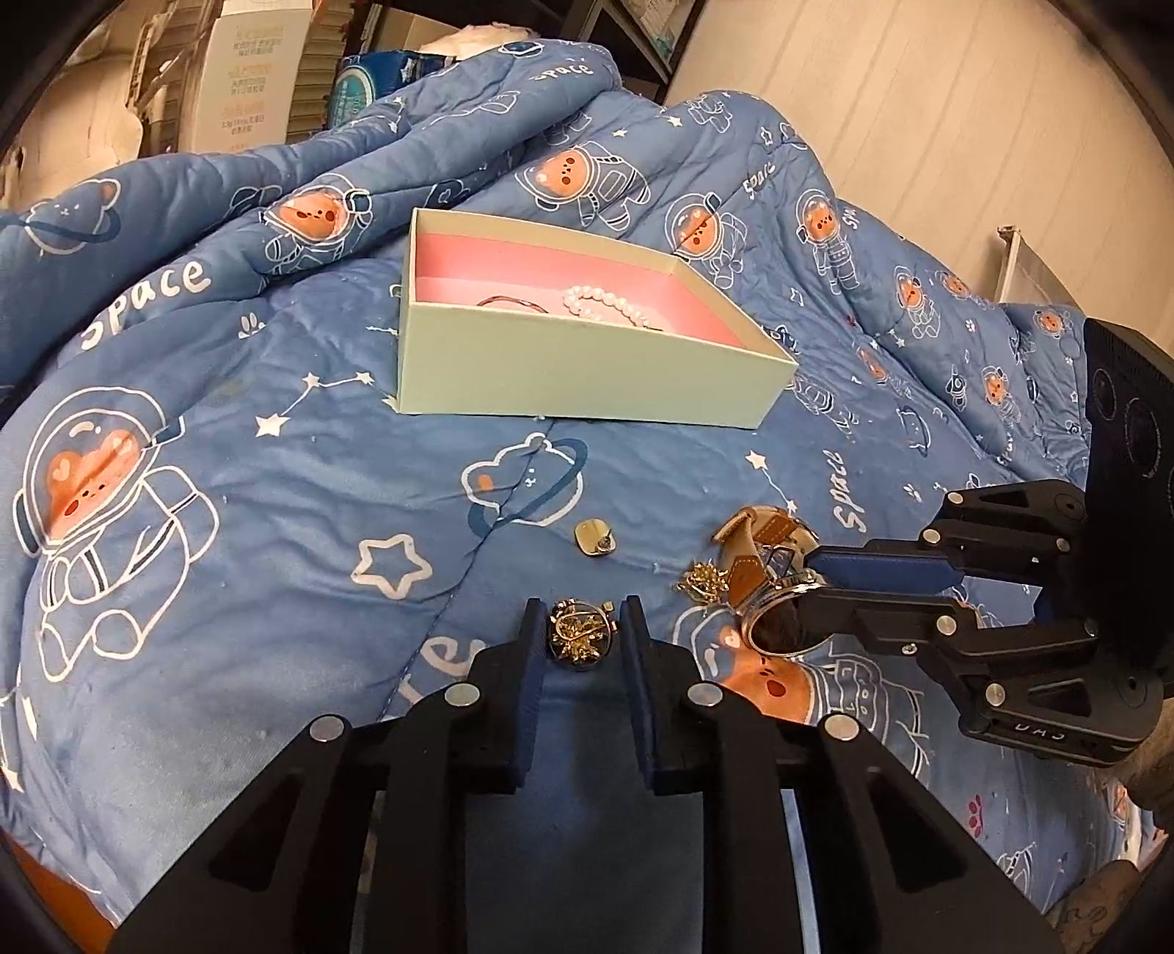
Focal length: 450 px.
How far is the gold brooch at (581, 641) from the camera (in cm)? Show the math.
True span ≈ 1.9 cm
Endpoints: (580, 667), (584, 601)
Apparent span = √((584 − 580)² + (667 − 601)²) = 66 px
Distance from the camera = focal length × true span ÷ apparent span = 450 × 1.9 ÷ 66 = 13.0 cm
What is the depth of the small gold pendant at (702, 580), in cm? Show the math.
True span ≈ 1.7 cm
Endpoints: (686, 569), (725, 595)
Apparent span = √((725 − 686)² + (595 − 569)²) = 47 px
Distance from the camera = focal length × true span ÷ apparent span = 450 × 1.7 ÷ 47 = 16.3 cm
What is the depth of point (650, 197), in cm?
33.4
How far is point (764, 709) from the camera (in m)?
0.122
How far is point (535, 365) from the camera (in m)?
0.173
